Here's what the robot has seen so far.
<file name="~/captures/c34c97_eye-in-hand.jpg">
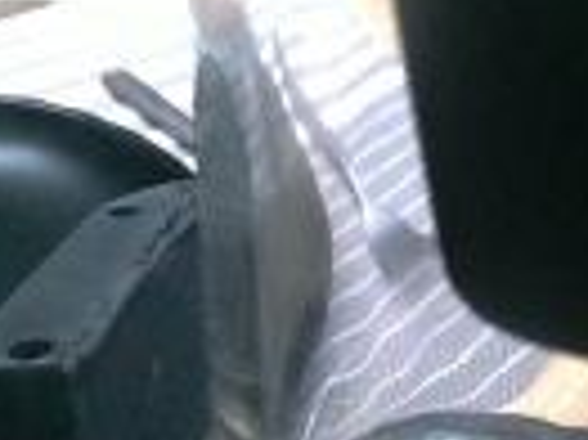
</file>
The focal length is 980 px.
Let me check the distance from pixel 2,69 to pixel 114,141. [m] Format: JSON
{"estimate_m": 0.110}
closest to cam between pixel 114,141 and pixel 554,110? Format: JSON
{"estimate": "pixel 554,110"}
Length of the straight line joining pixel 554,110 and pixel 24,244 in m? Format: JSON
{"estimate_m": 0.288}
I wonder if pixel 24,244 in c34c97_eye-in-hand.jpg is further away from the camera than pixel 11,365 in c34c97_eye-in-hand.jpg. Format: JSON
{"estimate": true}
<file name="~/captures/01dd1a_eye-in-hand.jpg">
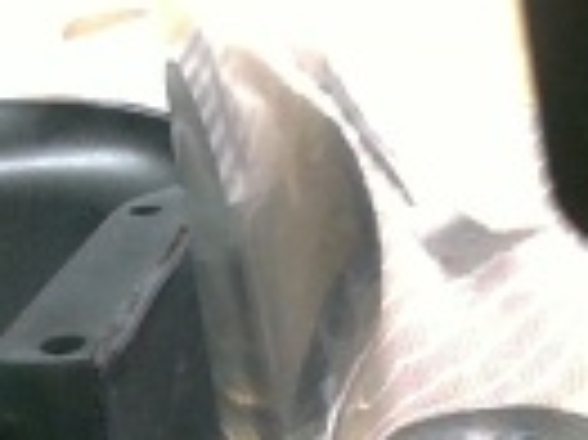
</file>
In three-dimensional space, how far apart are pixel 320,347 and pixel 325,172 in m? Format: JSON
{"estimate_m": 0.015}
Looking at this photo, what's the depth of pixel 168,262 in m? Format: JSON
{"estimate_m": 0.085}
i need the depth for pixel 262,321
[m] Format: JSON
{"estimate_m": 0.073}
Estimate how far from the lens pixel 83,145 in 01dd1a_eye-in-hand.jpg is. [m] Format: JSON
{"estimate_m": 0.350}
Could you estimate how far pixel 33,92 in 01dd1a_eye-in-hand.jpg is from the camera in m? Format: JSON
{"estimate_m": 0.419}
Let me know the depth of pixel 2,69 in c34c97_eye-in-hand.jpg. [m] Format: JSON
{"estimate_m": 0.413}
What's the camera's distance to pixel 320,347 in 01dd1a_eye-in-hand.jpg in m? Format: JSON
{"estimate_m": 0.071}
